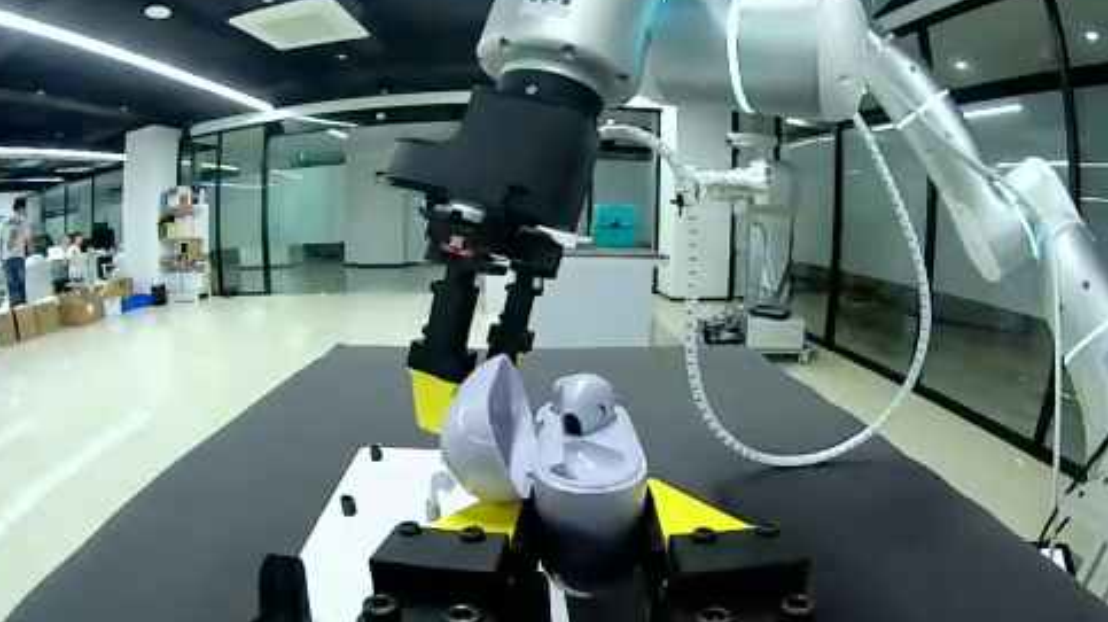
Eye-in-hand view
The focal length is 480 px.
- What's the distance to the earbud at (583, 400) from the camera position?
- 11.6cm.
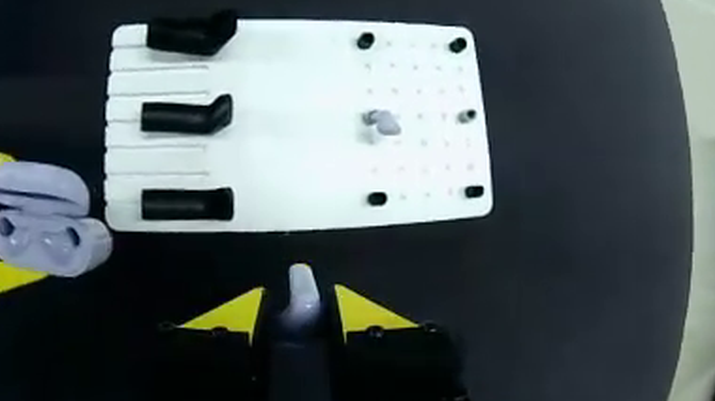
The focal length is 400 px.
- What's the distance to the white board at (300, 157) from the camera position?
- 28.5cm.
